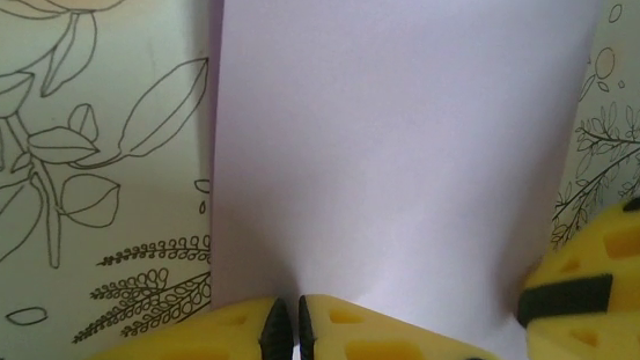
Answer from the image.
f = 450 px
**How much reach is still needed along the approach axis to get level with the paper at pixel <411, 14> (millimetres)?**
27

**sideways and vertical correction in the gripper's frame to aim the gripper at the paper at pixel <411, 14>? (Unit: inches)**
1.0 to the right, then 2.2 up

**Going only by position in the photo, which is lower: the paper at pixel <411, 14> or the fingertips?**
the fingertips

